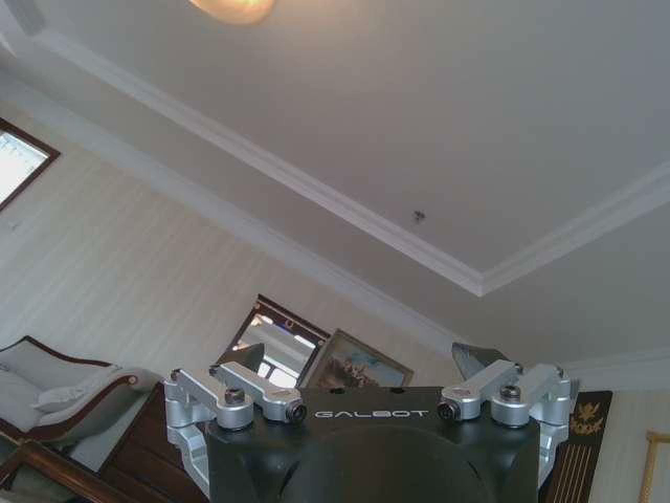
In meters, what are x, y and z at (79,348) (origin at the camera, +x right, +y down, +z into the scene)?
(-2.121, 0.751, 3.360)

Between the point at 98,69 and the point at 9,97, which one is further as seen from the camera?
the point at 9,97

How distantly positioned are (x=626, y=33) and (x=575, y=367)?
8.637 feet

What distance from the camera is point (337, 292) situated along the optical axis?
12.886 feet

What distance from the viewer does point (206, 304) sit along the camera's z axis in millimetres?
3670

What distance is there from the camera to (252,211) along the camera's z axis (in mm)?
3819

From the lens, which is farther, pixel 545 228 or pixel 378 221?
pixel 378 221

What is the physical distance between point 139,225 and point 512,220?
3.17 metres

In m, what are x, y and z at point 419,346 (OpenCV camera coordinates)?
(0.772, 0.842, 3.891)

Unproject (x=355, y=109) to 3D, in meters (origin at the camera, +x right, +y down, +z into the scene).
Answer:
(0.099, -0.805, 2.251)

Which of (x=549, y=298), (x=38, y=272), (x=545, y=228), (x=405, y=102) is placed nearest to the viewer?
(x=405, y=102)

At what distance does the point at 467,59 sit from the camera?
5.528 feet

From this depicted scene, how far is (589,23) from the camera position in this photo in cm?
135.8

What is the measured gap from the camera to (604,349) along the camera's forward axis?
112.56 inches

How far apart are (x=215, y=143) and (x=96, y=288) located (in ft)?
5.54

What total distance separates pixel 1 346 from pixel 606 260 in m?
4.29

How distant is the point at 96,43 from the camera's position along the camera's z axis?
294.6 cm

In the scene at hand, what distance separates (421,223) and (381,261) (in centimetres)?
62.1

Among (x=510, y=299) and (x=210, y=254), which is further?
(x=210, y=254)

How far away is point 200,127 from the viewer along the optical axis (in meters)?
3.08

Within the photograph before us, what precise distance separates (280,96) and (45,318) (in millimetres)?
2707

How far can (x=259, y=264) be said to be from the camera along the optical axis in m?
3.88

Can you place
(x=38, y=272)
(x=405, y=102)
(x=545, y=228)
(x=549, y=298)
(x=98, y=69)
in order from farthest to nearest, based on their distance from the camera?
(x=38, y=272) > (x=98, y=69) > (x=549, y=298) > (x=545, y=228) > (x=405, y=102)
